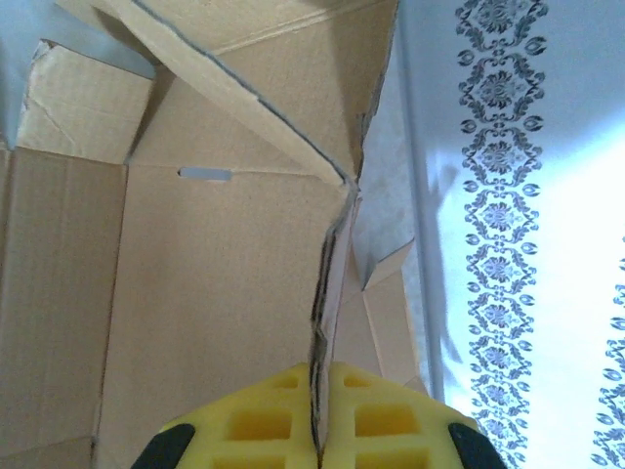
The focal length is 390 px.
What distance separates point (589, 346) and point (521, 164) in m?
0.189

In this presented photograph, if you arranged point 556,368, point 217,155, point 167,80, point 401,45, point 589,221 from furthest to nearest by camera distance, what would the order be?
point 556,368, point 401,45, point 589,221, point 167,80, point 217,155

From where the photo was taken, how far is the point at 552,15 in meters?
0.282

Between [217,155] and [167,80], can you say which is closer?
[217,155]

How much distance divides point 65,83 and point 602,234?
38.6 centimetres

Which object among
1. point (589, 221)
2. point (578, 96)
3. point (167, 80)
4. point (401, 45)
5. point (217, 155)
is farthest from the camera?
point (401, 45)

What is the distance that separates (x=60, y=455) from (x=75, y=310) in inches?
3.07

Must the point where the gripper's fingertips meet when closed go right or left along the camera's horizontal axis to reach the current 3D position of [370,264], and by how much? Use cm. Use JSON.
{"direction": "right", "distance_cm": 5.3}

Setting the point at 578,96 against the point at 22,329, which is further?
the point at 578,96

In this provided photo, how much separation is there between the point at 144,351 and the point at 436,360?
42.9cm

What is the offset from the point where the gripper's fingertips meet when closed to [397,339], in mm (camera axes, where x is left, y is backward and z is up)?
(-89, -311, -71)

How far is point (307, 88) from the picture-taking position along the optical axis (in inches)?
4.55

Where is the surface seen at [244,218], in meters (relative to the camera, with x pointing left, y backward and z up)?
(0.024, -0.134, 0.007)

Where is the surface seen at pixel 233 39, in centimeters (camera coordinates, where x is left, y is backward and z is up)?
(2.9, -14.0, 7.3)

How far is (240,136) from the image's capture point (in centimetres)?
13.7

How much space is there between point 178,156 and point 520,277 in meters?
0.356

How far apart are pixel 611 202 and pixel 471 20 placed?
189mm

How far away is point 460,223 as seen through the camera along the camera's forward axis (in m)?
0.407

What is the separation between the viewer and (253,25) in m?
0.131

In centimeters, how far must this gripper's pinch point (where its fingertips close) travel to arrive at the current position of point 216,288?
6.5

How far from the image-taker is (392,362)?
405 millimetres

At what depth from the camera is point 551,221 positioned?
343 millimetres

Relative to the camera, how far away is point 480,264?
16.20 inches

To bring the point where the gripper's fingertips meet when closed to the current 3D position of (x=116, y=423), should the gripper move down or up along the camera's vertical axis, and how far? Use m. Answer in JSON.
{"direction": "down", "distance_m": 0.059}

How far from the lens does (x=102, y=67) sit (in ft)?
0.526

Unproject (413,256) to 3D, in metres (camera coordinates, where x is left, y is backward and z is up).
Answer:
(-0.107, -0.409, -0.019)

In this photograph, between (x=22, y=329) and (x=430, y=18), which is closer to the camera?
(x=22, y=329)
